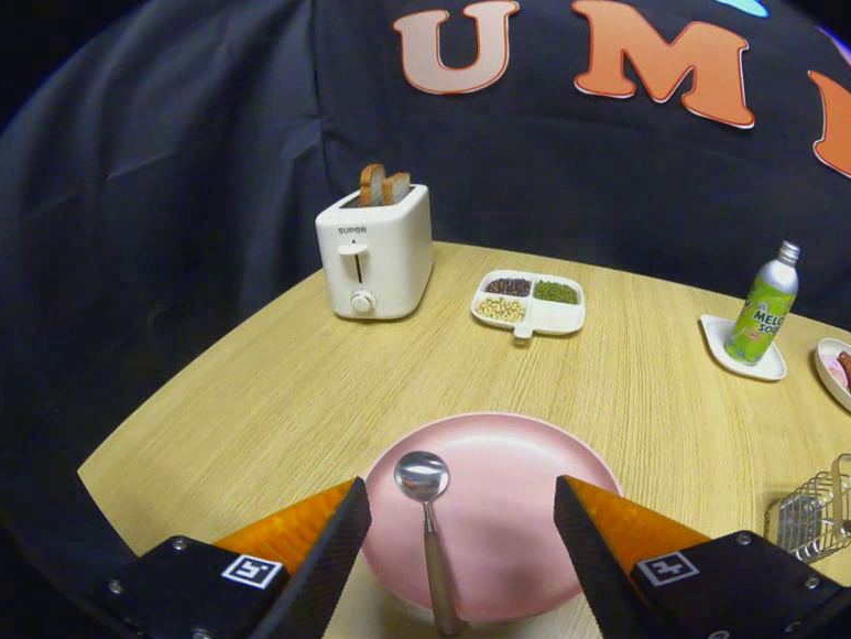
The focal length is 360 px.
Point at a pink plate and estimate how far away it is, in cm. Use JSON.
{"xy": [521, 480], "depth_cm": 26.8}
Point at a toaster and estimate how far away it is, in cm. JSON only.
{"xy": [374, 252], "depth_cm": 40.3}
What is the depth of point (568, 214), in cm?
67.7
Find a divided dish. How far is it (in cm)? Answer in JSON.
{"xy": [530, 302], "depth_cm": 49.4}
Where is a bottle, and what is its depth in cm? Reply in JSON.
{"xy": [764, 306], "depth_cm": 32.8}
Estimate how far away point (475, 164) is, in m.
0.685
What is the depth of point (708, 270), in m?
0.607
